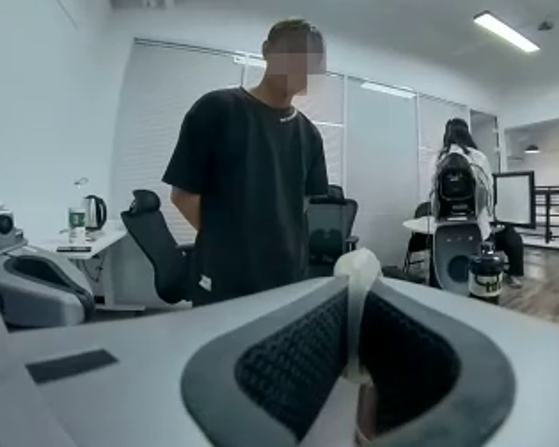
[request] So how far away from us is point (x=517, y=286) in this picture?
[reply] Roughly 2.176 m.
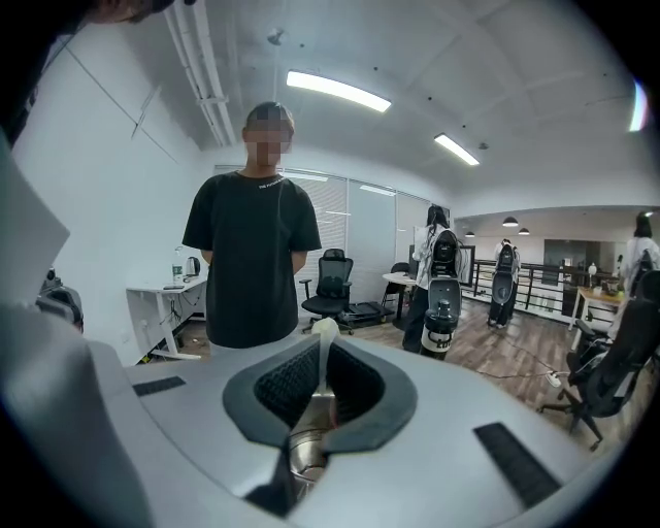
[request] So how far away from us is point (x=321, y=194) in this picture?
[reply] Roughly 2.453 m.
